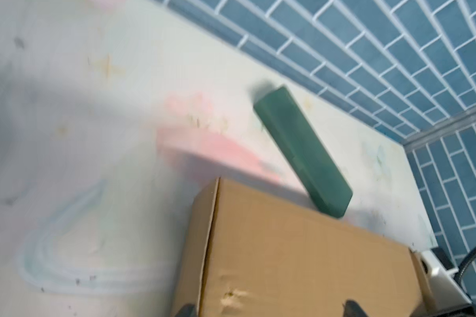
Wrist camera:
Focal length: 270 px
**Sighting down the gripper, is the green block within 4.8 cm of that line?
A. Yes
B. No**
B

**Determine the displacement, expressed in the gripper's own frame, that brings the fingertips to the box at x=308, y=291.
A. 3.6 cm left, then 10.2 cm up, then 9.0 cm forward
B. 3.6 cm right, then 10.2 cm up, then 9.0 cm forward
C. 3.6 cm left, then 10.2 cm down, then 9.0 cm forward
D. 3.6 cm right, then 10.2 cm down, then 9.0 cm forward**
D

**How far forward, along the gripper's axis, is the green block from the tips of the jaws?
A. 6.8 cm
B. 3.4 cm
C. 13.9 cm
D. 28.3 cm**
D

